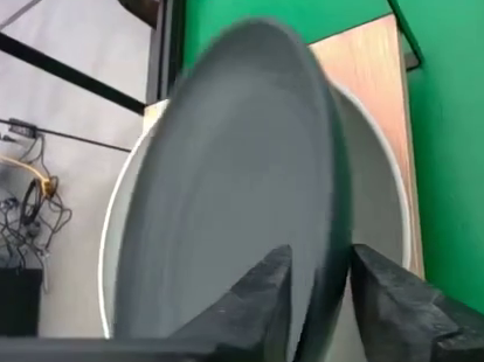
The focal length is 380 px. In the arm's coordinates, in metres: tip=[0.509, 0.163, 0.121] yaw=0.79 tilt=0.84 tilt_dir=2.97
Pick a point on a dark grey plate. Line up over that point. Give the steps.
Dark grey plate: pixel (241, 187)
Going straight down, the gripper lands at: (325, 266)
Gap right in the picture ≈ -0.063 m
Gap up in the picture ≈ 0.046 m
Picture right, in the arm's axes = (cos(yaw), sin(yaw)) = (cos(0.79), sin(0.79)) = (0.704, 0.710)
Picture up, in the arm's axes = (-sin(yaw), cos(yaw)) = (-0.710, 0.704)
Move = gap right · picture right + gap up · picture up = -0.063 · (0.704, 0.710) + 0.046 · (-0.710, 0.704) = (-0.077, -0.012) m
Target = tip + move = (0.509, 0.163) + (-0.077, -0.012) = (0.432, 0.151) m
Length of the move = √((-0.077)² + (-0.012)²) = 0.078 m
Lined up already (within 0.02 m)? 0.078 ≥ 0.02, so no
